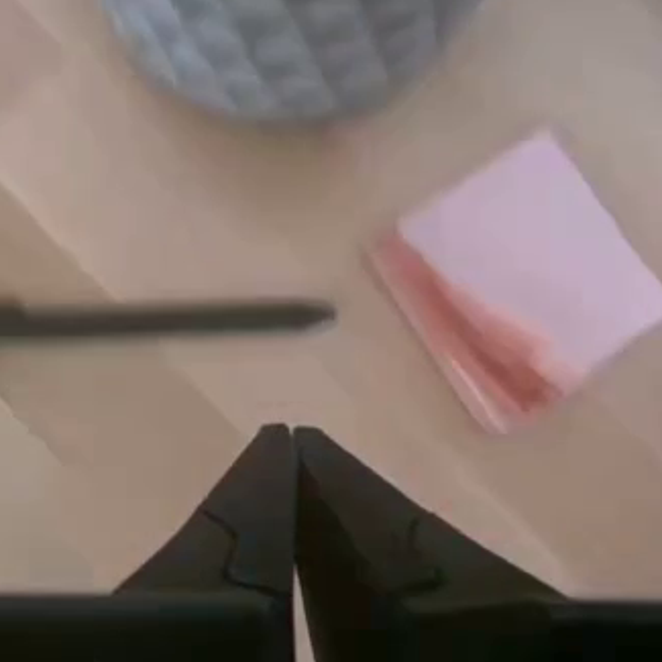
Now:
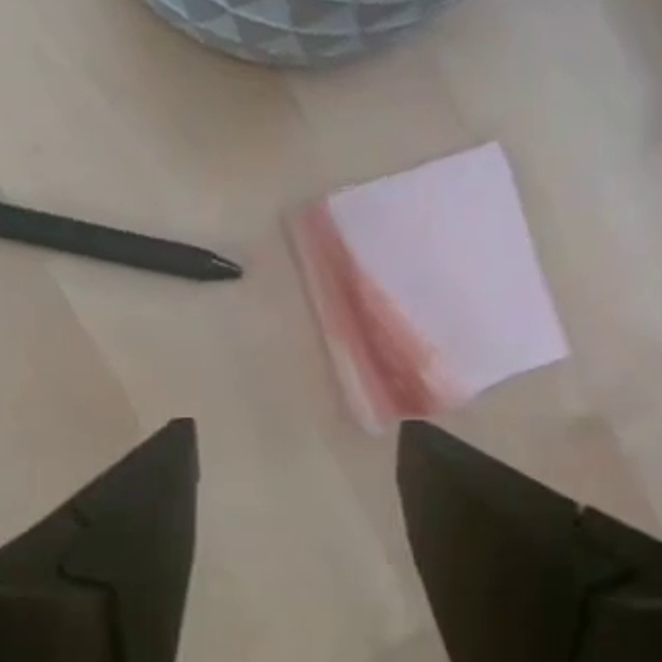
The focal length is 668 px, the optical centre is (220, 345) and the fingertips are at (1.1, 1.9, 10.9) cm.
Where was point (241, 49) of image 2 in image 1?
[286, 120]
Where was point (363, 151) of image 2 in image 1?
[420, 174]
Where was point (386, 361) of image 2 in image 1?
[495, 360]
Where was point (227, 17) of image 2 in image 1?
[269, 98]
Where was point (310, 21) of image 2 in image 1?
[341, 77]
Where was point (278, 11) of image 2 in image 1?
[311, 78]
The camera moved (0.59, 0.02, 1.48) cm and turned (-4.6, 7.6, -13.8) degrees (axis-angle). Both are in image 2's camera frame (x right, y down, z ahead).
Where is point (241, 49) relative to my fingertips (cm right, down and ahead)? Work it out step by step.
Same point in image 1: (286, 120)
Lens distortion: small, but there's too little parallax to triangulate reliably
Estimated depth ≈ 19.4 cm
Right of the camera = (x - centre x) × depth / focal length = (241 - 220) × 19.4 / 668 = 0.6 cm
Down from the camera = (y - centre y) × depth / focal length = (49 - 345) × 19.4 / 668 = -8.6 cm
Offset = (right, down, depth) - fingertips = (0.6, -8.6, 19.4) - (1.1, 1.9, 10.9) = (-0.5, -10.5, 8.5) cm
Would the fingertips close on that exact spot? no
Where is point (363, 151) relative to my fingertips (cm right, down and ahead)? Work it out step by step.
Same point in image 1: (420, 174)
Lens distortion: small
Without the rotation = (420, 174) rotated by (4.6, -7.6, 13.8) degrees = (371, 165)
Shift in y = 165 - 151 = 14 px
Pixels from centre = 165 - 345 = -180 px
Depth = (focal length × move down - pixels from centre × move ahead) / shift = (668 × 0.02 - (-180) × 1.48) / 14 = (13.36 - (-266.4)) / 14 = 279.76 / 14 = 20.0 cm
Right of the camera = (x - centre x) × depth / focal length = (363 - 220) × 20.0 / 668 = 4.3 cm
Down from the camera = (y - centre y) × depth / focal length = (151 - 345) × 20.0 / 668 = -5.8 cm
Offset = (right, down, depth) - fingertips = (4.3, -5.8, 20.0) - (1.1, 1.9, 10.9) = (3.2, -7.7, 9.1) cm
Would the fingertips close on that exact spot? no
